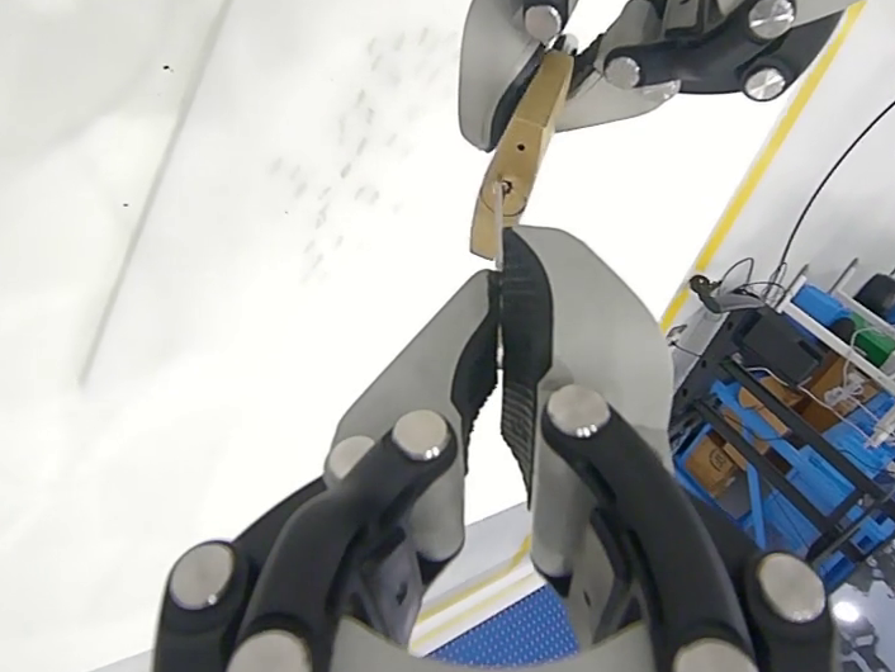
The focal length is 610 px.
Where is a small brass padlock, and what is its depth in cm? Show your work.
Pixel: (526, 129)
Edges: (480, 257), (560, 46)
Apparent span = sqrt((560 - 480)^2 + (257 - 46)^2) = 226 px
Actual span: about 5.5 cm
Depth = focal length * actual span / apparent span = 610 * 5.5 / 226 = 14.8 cm
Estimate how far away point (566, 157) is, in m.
0.372
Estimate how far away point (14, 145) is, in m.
0.213
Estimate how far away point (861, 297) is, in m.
3.997
